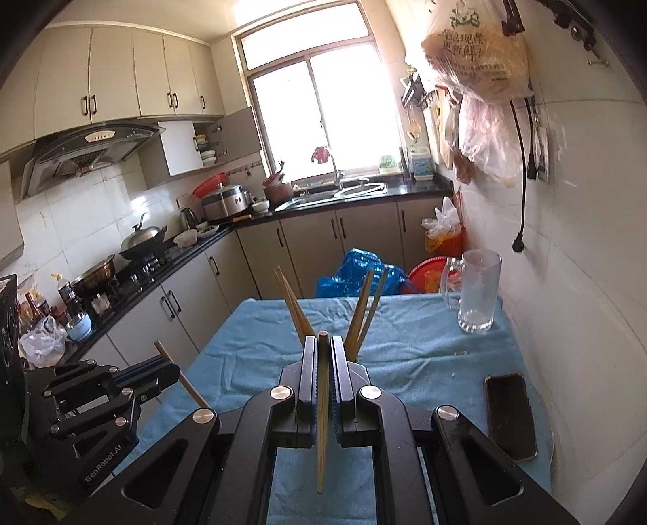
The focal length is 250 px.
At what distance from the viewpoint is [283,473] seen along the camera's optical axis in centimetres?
27.4

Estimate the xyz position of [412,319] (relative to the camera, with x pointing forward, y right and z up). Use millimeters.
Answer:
(513, 204, -88)

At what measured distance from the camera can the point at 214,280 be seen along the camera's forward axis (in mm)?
1439

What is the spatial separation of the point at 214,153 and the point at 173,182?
1.567 feet

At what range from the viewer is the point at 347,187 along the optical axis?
5.736 feet

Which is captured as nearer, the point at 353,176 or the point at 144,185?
the point at 144,185

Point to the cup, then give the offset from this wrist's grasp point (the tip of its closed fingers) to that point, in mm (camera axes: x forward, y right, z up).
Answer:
(478, 292), offset (262, 293, 11)

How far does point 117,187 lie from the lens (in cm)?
118.1

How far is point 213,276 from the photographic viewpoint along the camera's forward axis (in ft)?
4.701

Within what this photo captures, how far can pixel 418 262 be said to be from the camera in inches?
57.48

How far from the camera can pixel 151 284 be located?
989 millimetres

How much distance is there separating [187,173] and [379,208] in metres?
1.412

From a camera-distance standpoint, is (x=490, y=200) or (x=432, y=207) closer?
(x=490, y=200)

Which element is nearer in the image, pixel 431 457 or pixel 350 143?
pixel 431 457

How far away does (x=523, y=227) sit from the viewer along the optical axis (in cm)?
47.7

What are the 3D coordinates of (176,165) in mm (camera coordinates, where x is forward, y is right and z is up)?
(1375, -984, 782)

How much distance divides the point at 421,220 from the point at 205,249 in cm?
128.5

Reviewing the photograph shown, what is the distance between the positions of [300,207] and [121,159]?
1347 millimetres
